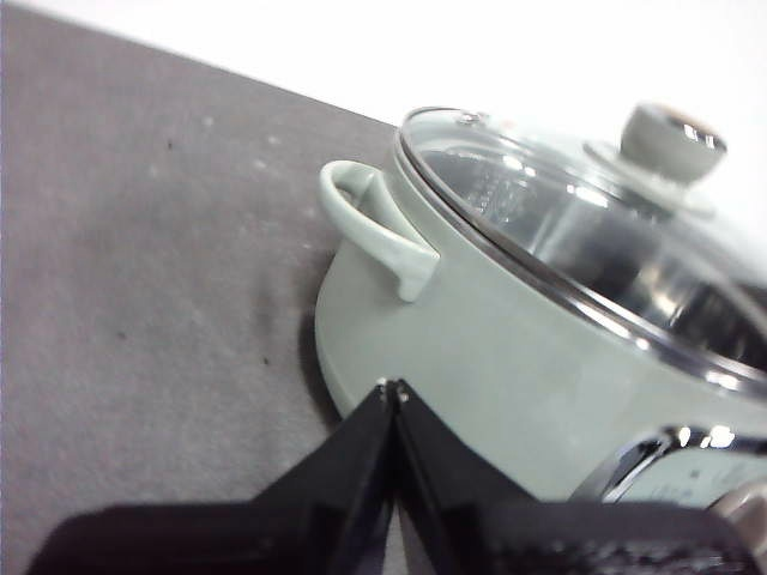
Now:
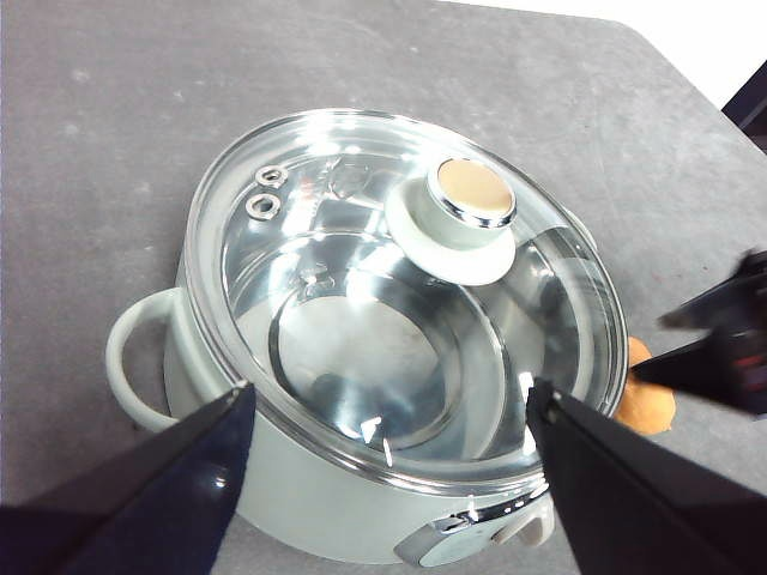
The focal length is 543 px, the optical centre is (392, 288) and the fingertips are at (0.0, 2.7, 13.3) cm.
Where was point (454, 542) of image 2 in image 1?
[661, 482]
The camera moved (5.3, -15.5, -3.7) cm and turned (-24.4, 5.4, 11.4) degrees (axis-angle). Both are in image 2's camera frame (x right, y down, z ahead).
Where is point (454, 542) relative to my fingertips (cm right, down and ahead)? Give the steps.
Match in image 1: (661, 482)
Lens distortion: small
Corrected for the turn = (661, 482) rotated by (24.4, -5.4, -11.4) degrees = (599, 194)
Shift in y = 194 - 542 = -348 px
Pixels from centre = 194 - 288 = -94 px
Depth = (focal length * move down - pixels from centre * move ahead) / shift = (543 * (-15.5) - (-94) * (-3.7)) / (-348) = (-8416.5 - 347.8) / (-348) = -8764.3 / (-348) = 25.2 cm
Right of the camera = (x - centre x) * depth / focal length = (454 - 392) * 25.2 / 543 = 2.9 cm
Down from the camera = (y - centre y) * depth / focal length = (542 - 288) * 25.2 / 543 = 11.8 cm
Offset = (right, down, depth) - fingertips = (2.9, 11.8, 25.2) - (0.0, 2.7, 13.3) = (2.9, 9.1, 11.9) cm
If I closed now, would that point be between the fingertips? no
